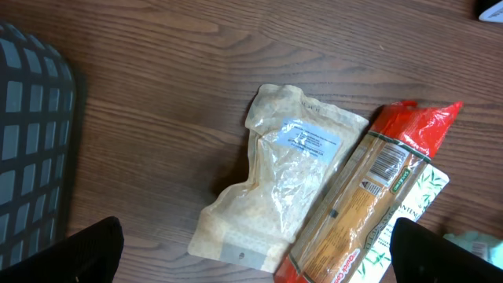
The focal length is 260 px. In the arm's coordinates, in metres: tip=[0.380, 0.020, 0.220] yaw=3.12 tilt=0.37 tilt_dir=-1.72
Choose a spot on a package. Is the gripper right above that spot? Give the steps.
Package: pixel (304, 132)
Where the gripper would land: (242, 152)
Gap right in the picture: about 0.067 m
Gap up in the picture: about 0.028 m
Picture right, in the arm's axes = (cos(yaw), sin(yaw)) = (cos(3.12), sin(3.12)) = (-1.000, 0.022)
Picture up, in the arm's axes = (-sin(yaw), cos(yaw)) = (-0.022, -1.000)
Move = gap right * picture right + gap up * picture up = 0.067 * (-1.000, 0.022) + 0.028 * (-0.022, -1.000) = (-0.068, -0.027) m
New position = tip + move = (0.380, 0.020) + (-0.068, -0.027) = (0.312, -0.007) m
Length of the move = sqrt((-0.068)^2 + (-0.027)^2) = 0.073 m
Lined up (within 0.02 m)? 0.073 >= 0.02, so no
